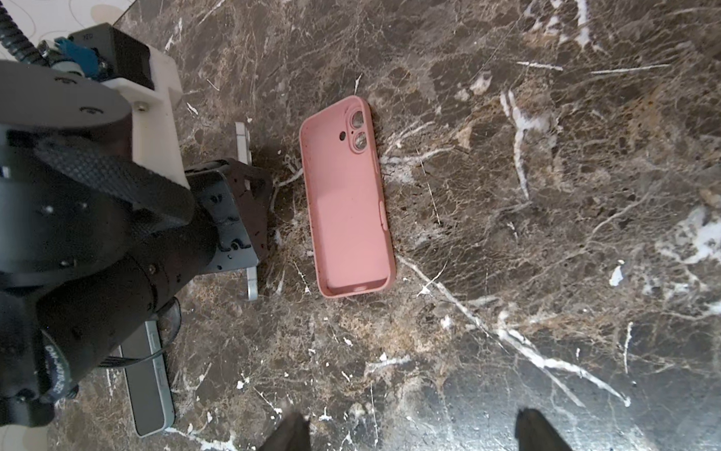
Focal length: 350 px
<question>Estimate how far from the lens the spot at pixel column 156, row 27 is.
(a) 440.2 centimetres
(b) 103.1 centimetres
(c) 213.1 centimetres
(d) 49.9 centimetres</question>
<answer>(d) 49.9 centimetres</answer>
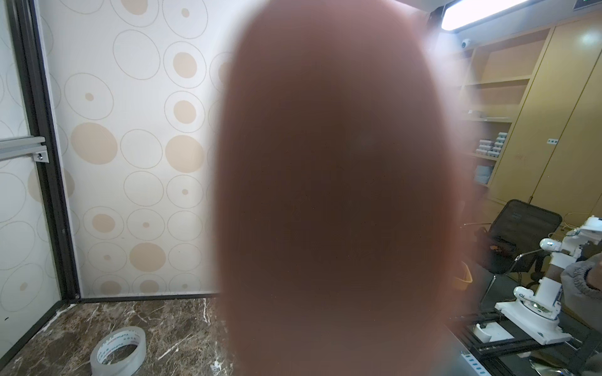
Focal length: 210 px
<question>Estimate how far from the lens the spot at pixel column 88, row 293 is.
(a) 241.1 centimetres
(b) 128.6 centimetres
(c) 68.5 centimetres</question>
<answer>(c) 68.5 centimetres</answer>
